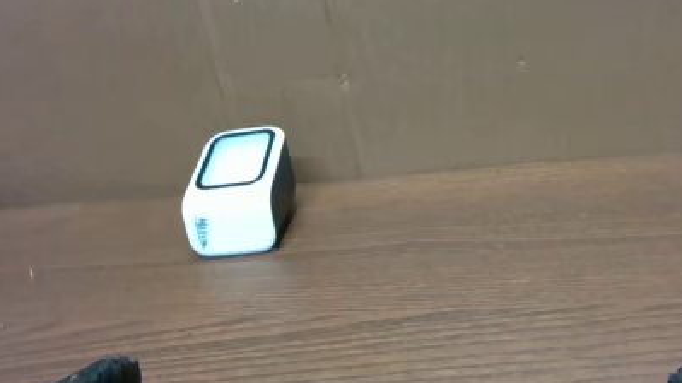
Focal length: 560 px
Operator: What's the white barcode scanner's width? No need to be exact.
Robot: 11 cm
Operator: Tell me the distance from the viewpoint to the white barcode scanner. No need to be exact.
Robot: 52 cm
